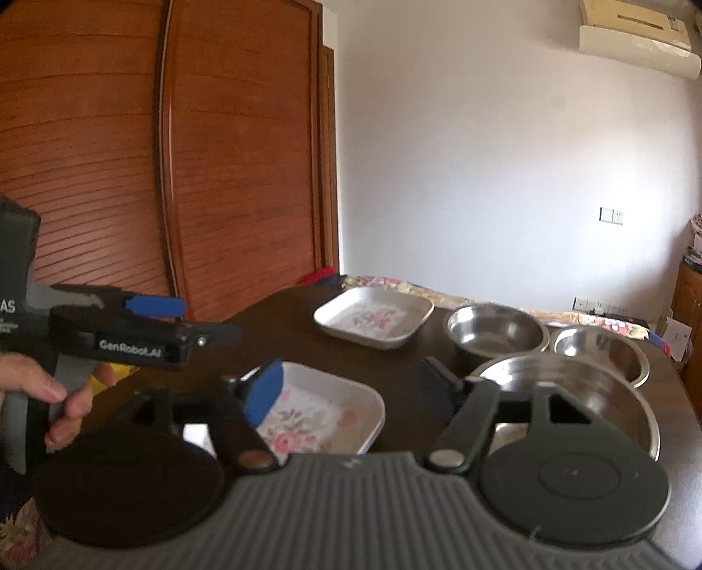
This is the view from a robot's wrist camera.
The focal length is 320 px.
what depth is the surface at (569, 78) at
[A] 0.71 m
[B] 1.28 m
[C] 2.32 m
[B] 1.28 m

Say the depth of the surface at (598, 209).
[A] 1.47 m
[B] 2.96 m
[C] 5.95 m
[A] 1.47 m

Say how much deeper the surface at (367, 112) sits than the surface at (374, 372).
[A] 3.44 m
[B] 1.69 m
[B] 1.69 m

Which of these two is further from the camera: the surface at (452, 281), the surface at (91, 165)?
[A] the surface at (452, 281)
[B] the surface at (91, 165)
[A] the surface at (452, 281)

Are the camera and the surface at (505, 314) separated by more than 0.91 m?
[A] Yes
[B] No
[B] No

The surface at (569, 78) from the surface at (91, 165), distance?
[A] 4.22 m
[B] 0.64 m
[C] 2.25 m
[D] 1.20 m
[C] 2.25 m

